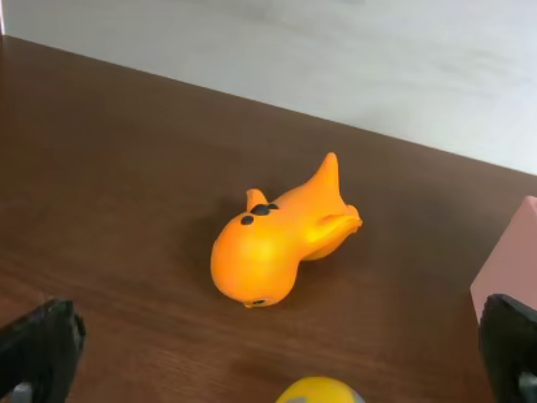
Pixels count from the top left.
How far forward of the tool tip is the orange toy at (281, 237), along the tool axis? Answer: Something like 6.7 inches.
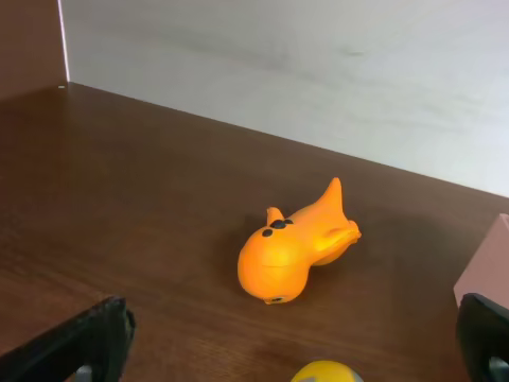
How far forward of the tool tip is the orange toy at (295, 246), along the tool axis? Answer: Something like 6.7 inches.
